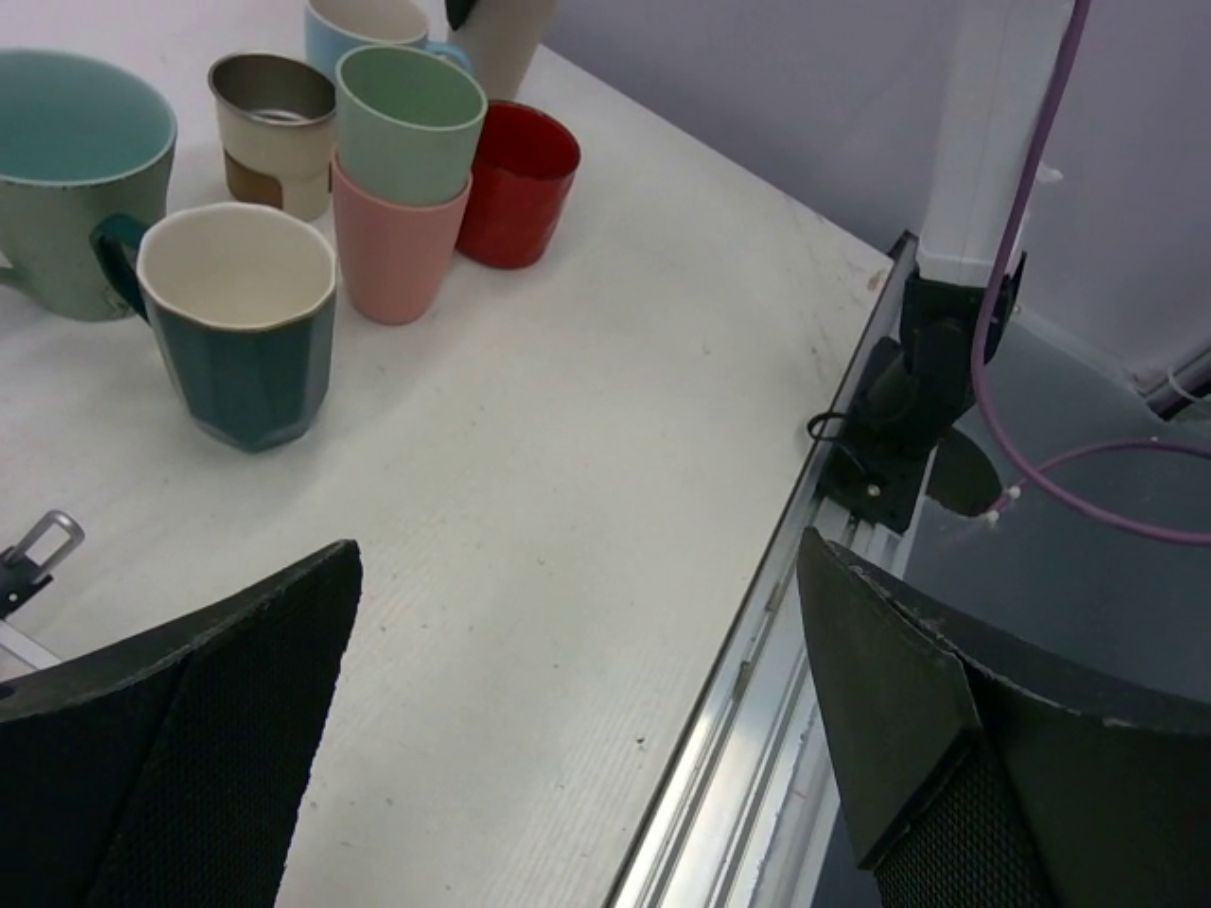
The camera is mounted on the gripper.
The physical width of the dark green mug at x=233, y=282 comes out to 3.6 inches.
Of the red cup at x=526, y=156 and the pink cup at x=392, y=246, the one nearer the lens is the pink cup.
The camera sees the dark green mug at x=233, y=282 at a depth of 14.3 inches.
